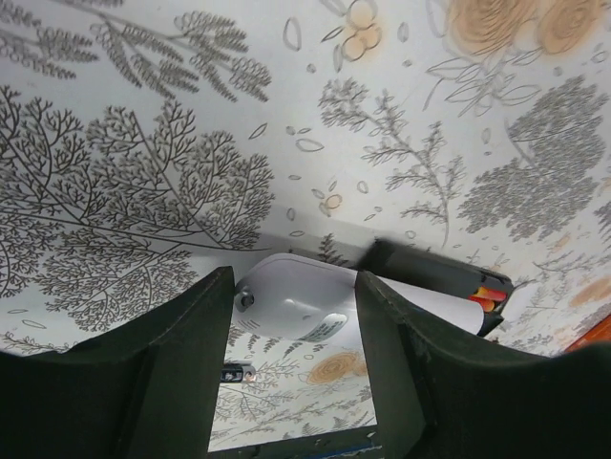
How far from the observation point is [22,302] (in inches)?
5.45

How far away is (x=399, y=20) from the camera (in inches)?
4.65

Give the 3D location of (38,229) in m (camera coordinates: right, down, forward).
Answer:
(-0.085, -0.001, 0.122)

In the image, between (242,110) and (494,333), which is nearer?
(242,110)

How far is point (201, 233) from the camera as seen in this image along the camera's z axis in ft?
0.483

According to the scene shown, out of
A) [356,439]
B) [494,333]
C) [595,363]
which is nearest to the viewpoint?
[595,363]

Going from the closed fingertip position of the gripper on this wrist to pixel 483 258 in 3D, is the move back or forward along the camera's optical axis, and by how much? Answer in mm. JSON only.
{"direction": "forward", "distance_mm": 94}

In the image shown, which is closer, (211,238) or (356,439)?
(211,238)

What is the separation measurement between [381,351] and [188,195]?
0.083 metres

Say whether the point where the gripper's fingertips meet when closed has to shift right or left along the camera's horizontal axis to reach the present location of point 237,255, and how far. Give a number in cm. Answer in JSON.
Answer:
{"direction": "left", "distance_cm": 2.5}

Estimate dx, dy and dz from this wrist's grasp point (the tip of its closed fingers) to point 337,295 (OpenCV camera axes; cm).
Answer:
(1.8, 0.8, 0.6)

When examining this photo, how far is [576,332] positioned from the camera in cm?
46.2

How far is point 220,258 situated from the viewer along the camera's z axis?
0.160 metres

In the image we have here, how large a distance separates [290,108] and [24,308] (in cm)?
12.4

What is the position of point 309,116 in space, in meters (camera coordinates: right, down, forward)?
(0.004, -0.040, 0.130)

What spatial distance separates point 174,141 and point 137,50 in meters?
0.028

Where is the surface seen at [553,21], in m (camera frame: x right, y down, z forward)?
(0.096, -0.080, 0.140)

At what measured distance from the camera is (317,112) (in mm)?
130

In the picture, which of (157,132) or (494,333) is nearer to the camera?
(157,132)

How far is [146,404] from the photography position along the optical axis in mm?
66

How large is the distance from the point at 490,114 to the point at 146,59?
13.7 centimetres

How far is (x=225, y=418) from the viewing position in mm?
265

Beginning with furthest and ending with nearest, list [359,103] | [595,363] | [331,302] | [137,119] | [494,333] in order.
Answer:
[494,333] → [331,302] → [359,103] → [137,119] → [595,363]

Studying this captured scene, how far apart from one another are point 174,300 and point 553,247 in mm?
278

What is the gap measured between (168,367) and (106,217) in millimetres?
72

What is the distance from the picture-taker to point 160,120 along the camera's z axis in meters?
0.113

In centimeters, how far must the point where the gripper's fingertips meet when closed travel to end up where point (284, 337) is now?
3.1
